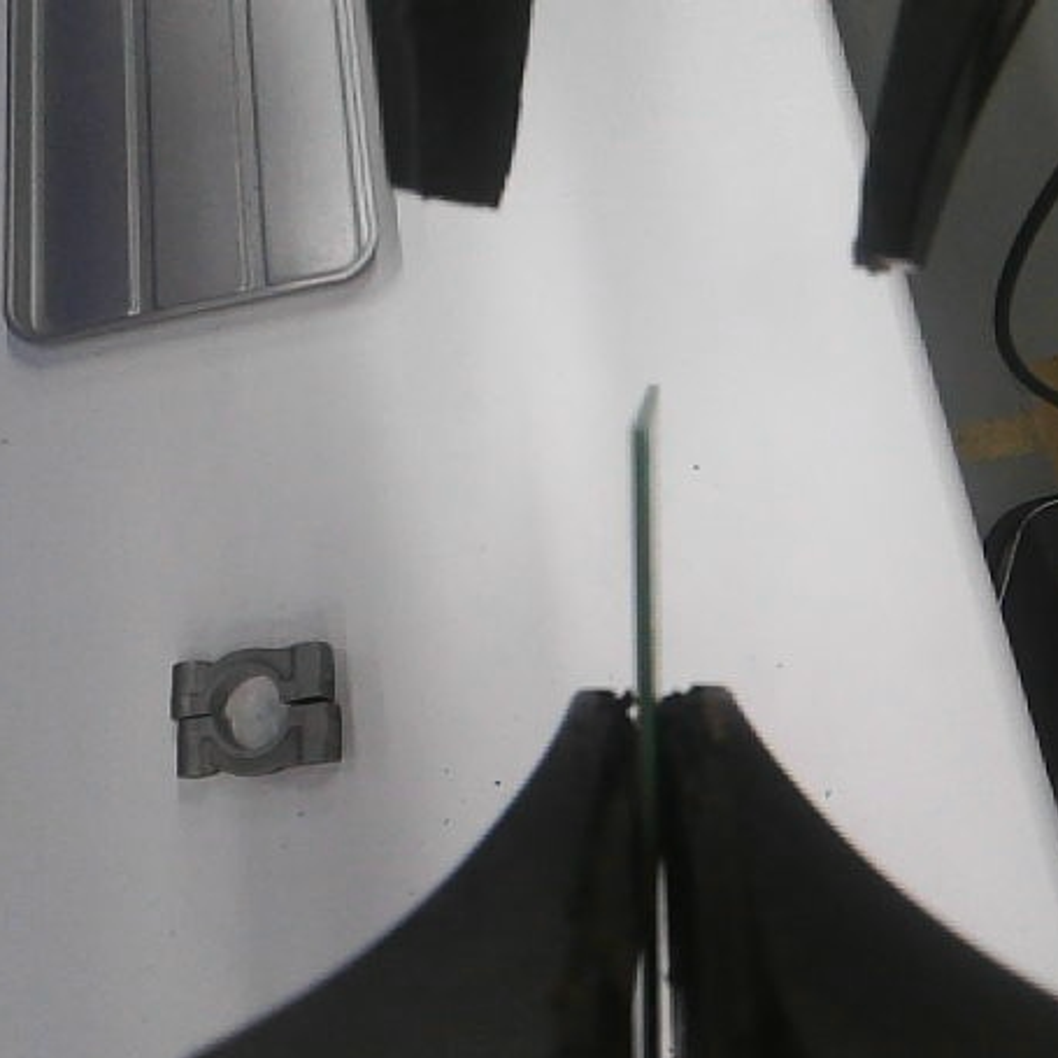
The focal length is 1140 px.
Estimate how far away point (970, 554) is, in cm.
36.2
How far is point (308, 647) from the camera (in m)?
0.37
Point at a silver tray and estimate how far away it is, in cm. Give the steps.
Pixel: (191, 145)
Edge pixels: (8, 169), (370, 169)
Apparent span = 370 - 8 = 362 px
True span ≈ 14.5 cm
Distance from the camera = focal length × true span / apparent span = 1140 × 14.5 / 362 = 45.7 cm
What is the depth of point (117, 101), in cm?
45.8
